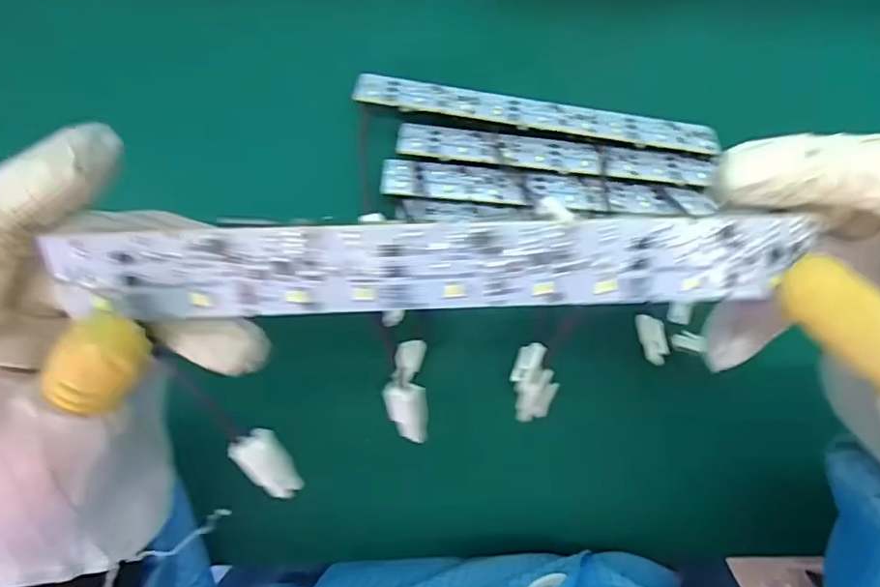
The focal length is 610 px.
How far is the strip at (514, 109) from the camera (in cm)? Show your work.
Endpoints: (353, 88), (718, 144)
Actual span ≈ 20.0 cm
Apparent span = √((718 − 353)² + (144 − 88)²) = 369 px
Depth = focal length × actual span ÷ apparent span = 610 × 20.0 ÷ 369 = 33.1 cm
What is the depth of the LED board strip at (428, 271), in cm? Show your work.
Endpoints: (44, 256), (803, 256)
Actual span ≈ 19.7 cm
Apparent span = 803 − 44 = 759 px
Depth = focal length × actual span ÷ apparent span = 610 × 19.7 ÷ 759 = 15.8 cm
